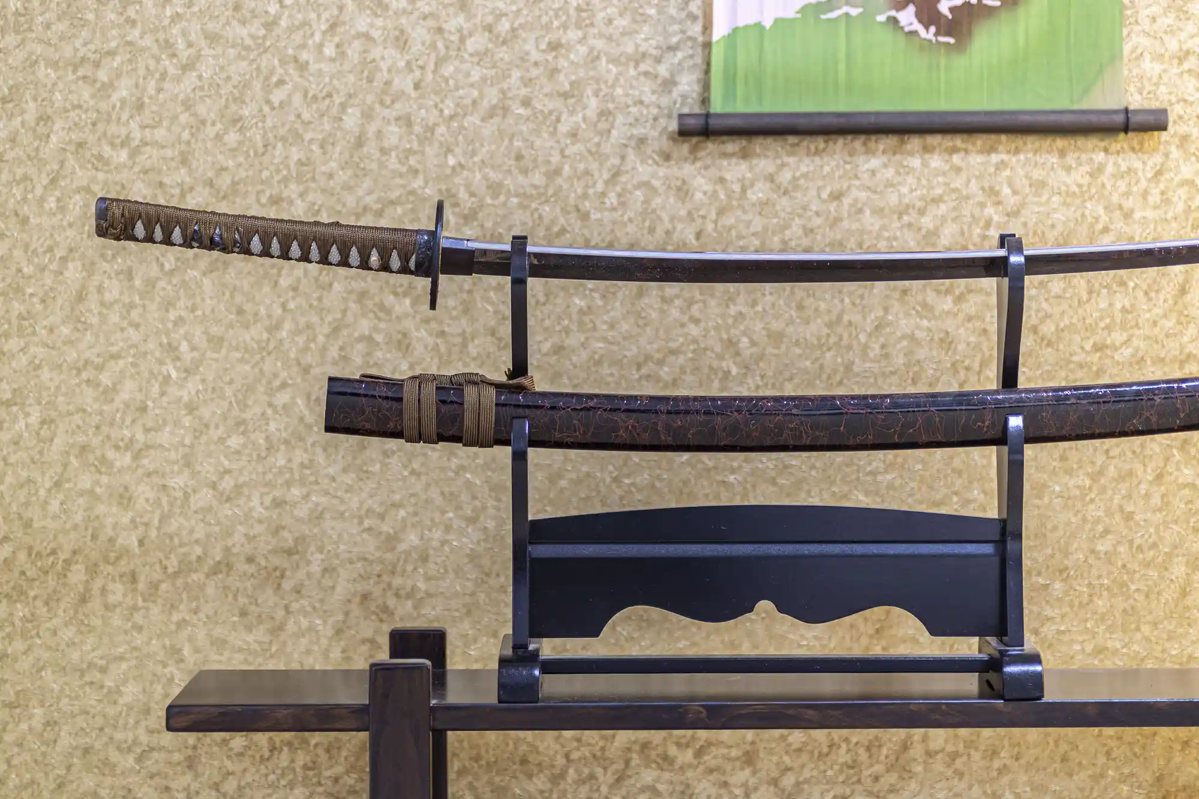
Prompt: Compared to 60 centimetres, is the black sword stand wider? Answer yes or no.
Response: no

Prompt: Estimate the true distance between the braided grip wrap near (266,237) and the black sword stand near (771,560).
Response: about 44.3 centimetres

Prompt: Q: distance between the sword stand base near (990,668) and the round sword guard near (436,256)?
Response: about 50.3 centimetres

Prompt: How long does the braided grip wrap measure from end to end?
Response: about 25.0 centimetres

